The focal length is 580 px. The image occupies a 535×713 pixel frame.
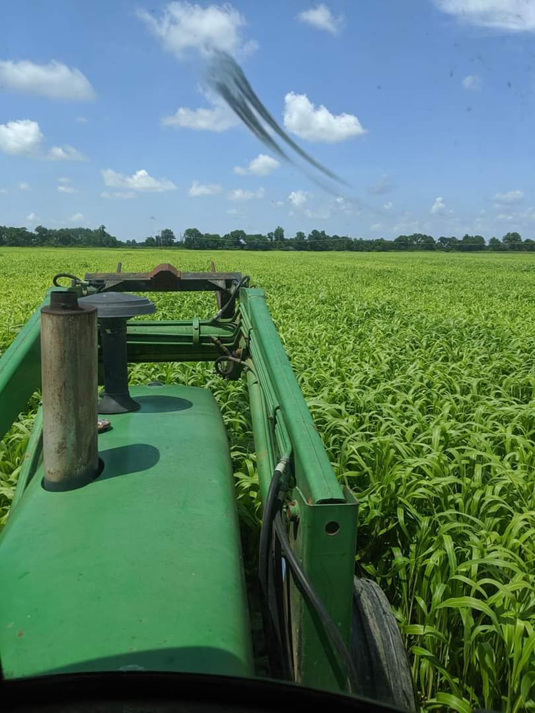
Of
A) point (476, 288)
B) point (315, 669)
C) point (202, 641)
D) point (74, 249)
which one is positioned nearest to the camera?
point (202, 641)

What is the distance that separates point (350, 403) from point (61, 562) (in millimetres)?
3366

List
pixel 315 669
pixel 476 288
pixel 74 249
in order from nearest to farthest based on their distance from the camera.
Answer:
pixel 315 669 < pixel 476 288 < pixel 74 249

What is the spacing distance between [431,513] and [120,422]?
170cm

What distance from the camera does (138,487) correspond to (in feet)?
5.46

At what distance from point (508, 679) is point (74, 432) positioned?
1766 millimetres

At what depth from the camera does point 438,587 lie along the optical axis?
7.25 ft

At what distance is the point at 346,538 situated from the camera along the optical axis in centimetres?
129

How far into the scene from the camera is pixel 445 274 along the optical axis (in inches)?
937

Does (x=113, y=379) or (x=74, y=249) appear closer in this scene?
(x=113, y=379)

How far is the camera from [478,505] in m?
2.92

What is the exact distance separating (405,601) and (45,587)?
5.58ft

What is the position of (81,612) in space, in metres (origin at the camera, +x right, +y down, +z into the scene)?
(-0.37, 0.52, 1.16)

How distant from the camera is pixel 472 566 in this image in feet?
7.53

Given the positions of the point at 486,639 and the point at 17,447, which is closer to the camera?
the point at 486,639

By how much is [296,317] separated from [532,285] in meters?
13.3

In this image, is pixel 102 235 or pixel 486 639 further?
pixel 102 235

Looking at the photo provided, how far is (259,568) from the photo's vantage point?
158 cm

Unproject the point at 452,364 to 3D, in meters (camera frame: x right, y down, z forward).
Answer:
(1.79, 0.07, 5.59)

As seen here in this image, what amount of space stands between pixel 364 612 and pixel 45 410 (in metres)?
1.20

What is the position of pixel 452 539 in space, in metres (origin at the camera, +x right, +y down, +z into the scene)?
(0.80, 0.79, 2.49)

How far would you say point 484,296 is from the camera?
1432 cm

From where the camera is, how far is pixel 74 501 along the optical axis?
1.56 m
